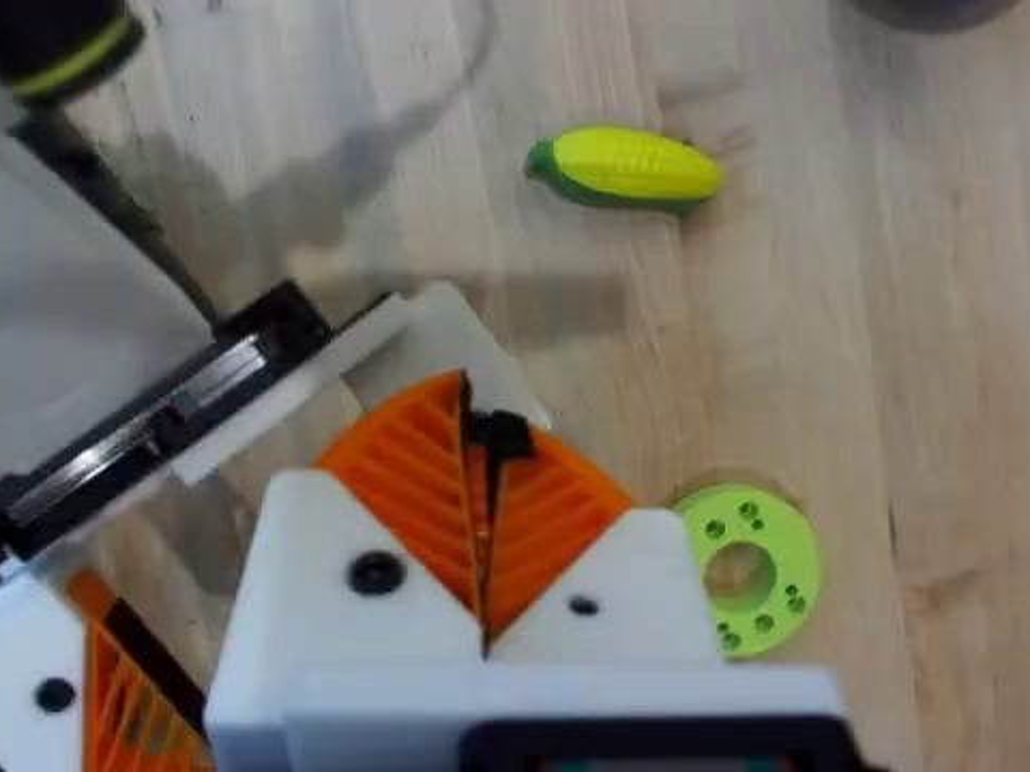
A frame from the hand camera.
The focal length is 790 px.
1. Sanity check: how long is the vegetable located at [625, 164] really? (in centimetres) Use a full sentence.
The physical length of the vegetable located at [625, 164] comes to roughly 9.3 cm.
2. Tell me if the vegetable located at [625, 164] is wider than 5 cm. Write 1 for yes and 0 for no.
0
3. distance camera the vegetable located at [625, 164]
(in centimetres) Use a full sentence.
From the viewpoint of this photo, the vegetable located at [625, 164] is 35.7 cm away.
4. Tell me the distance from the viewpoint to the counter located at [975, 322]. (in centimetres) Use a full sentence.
Seen from the camera, the counter located at [975, 322] lies at a depth of 41.3 cm.
